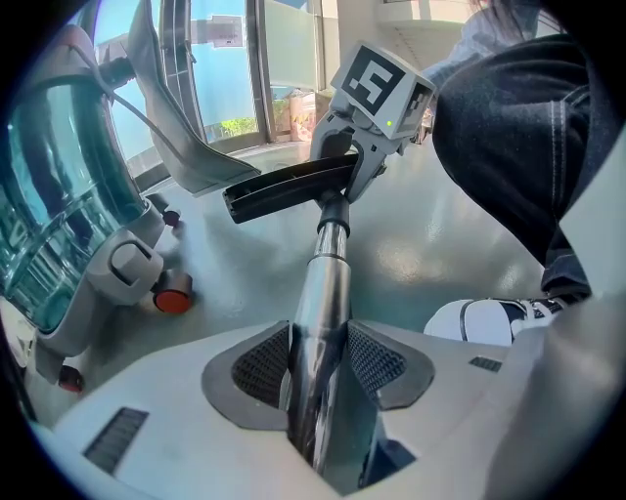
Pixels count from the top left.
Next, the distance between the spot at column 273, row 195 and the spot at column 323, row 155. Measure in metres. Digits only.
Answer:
0.108
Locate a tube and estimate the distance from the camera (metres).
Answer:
column 322, row 312, 0.105 metres
